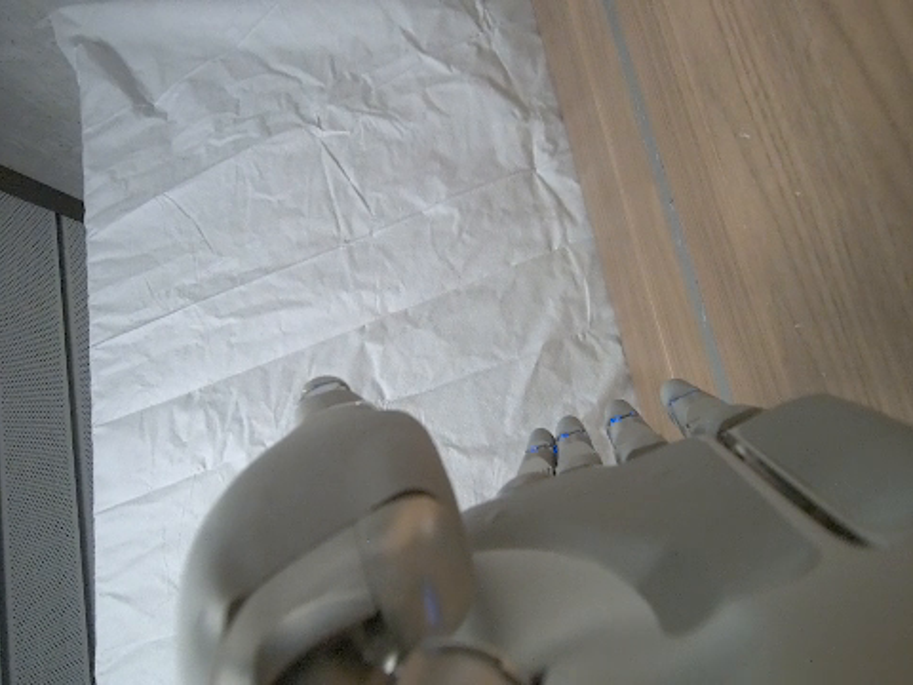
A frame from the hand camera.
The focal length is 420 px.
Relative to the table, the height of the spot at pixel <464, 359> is eight inches.
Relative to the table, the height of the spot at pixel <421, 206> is nine inches.
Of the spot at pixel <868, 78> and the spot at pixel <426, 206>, the spot at pixel <426, 206> is higher.
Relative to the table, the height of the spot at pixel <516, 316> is five inches.
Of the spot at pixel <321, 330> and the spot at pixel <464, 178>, the spot at pixel <321, 330> is higher.
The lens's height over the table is four inches.
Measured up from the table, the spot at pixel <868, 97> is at zero inches.
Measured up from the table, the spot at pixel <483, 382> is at seven inches.
